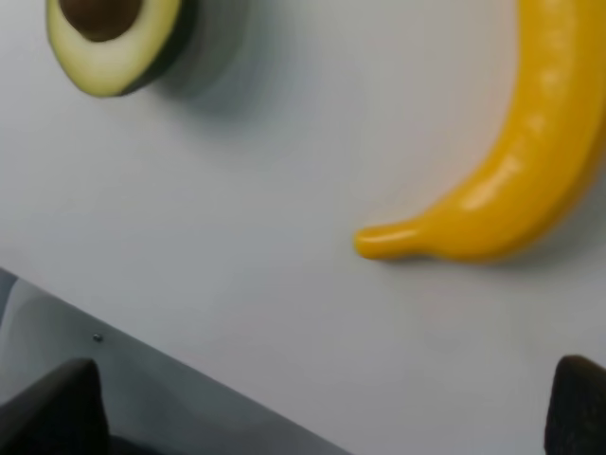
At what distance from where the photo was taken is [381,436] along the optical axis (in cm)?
27.3

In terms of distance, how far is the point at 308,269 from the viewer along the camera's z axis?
261 mm

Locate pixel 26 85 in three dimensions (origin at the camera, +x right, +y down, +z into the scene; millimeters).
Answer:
(-129, -68, 270)

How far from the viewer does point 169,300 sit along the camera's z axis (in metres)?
0.281

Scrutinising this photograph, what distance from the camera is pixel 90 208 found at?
0.278 metres

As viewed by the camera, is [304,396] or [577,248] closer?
[577,248]

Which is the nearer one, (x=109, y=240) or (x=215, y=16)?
(x=215, y=16)

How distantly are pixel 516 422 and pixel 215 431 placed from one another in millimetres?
146

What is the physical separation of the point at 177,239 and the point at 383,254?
0.099 m

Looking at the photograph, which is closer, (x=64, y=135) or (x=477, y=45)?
(x=477, y=45)

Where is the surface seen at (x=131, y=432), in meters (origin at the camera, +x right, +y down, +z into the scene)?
(-0.091, 0.107, 0.307)

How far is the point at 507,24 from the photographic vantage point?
220mm

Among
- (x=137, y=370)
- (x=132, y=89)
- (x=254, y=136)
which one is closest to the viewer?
(x=132, y=89)

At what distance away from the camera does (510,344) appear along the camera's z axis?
0.817 feet

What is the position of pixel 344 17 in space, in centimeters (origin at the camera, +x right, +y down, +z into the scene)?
(1.7, -8.7, 23.3)

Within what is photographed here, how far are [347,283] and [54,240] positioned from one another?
147 millimetres

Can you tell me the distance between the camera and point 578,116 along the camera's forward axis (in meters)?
0.189

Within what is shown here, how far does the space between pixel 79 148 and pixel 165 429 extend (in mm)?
150

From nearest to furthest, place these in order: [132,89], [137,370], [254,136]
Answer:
[132,89], [254,136], [137,370]

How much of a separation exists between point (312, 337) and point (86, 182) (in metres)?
0.131

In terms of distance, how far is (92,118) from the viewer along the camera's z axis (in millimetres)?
266

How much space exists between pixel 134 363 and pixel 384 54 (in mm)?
194

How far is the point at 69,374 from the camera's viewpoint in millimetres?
105
